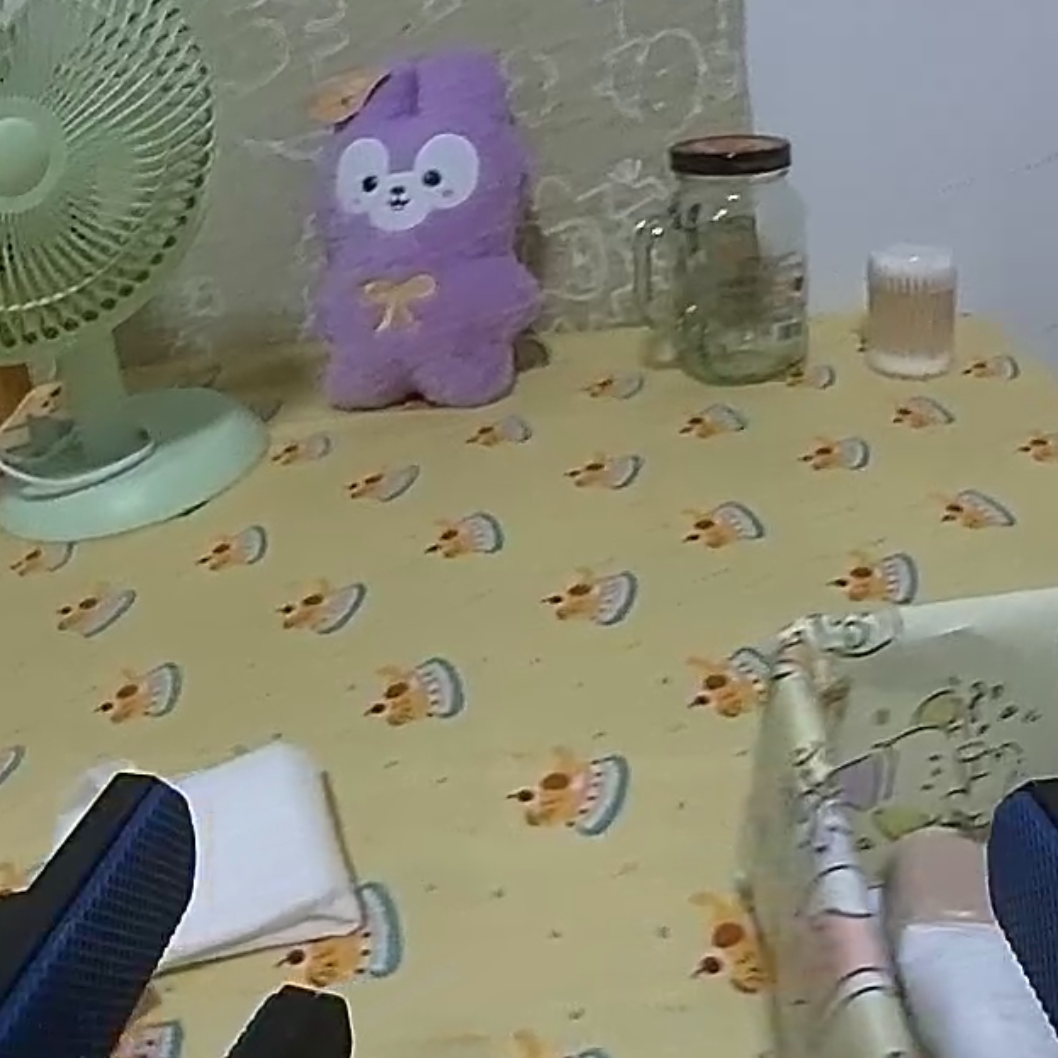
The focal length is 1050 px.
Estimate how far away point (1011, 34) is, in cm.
63.2
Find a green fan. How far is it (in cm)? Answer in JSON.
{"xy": [5, 124], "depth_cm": 38.3}
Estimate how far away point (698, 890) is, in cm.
28.8
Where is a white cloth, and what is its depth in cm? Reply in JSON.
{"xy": [270, 883], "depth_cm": 27.6}
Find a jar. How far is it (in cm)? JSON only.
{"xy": [724, 262], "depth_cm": 59.3}
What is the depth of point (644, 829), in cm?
31.1
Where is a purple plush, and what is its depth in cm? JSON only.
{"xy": [430, 292], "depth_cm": 60.0}
